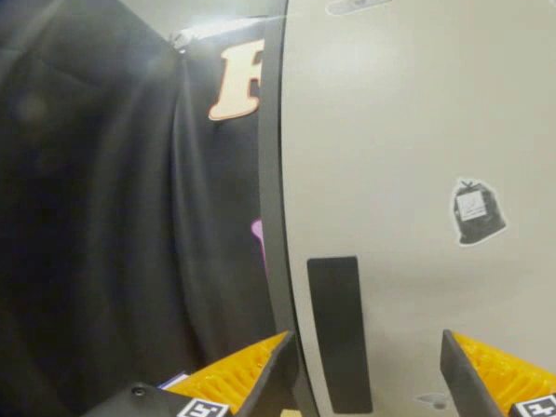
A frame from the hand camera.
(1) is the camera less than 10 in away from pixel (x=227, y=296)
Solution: no
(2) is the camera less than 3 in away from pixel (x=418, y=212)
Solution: no
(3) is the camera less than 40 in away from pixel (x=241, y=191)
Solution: yes
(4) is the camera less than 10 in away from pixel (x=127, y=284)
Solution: no
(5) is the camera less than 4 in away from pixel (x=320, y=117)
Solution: no
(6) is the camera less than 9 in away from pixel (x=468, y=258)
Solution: yes
